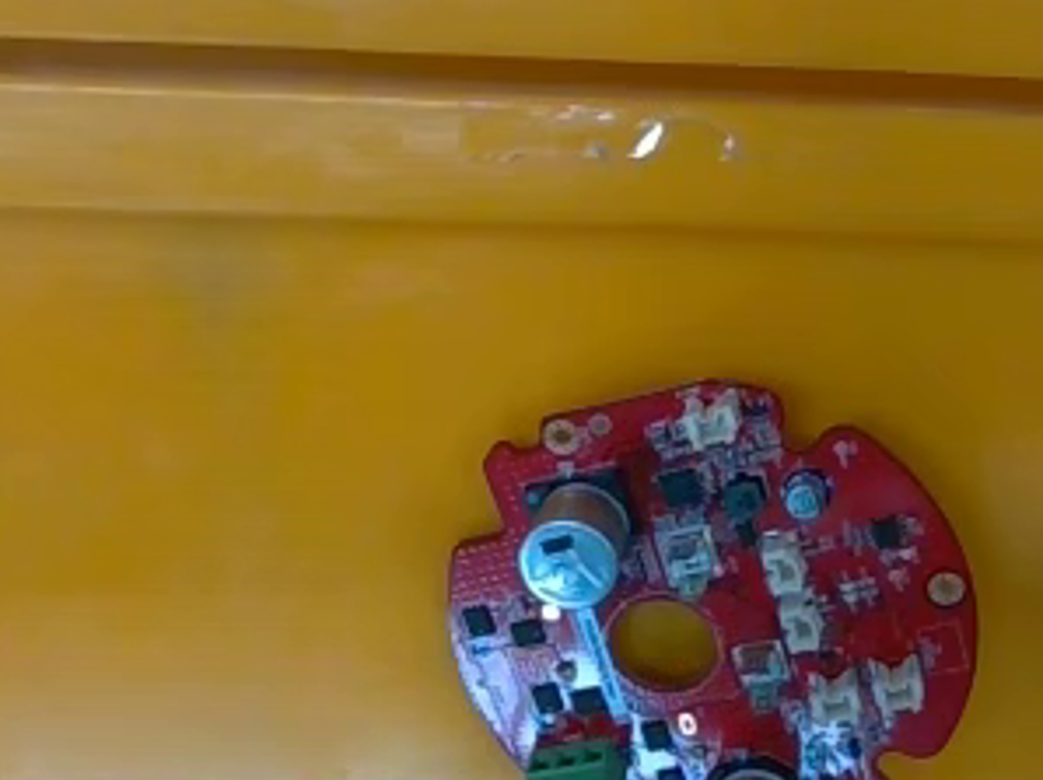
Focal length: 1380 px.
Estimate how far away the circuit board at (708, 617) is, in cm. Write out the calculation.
True span: about 9.1 cm
Edge pixels: (449, 617), (974, 617)
Span in pixels = 974 - 449 = 525 px
Distance from the camera = focal length * true span / span in pixels = 1380 * 9.1 / 525 = 23.9 cm
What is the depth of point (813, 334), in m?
0.232
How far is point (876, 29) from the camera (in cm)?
15.4
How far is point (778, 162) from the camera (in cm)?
15.8
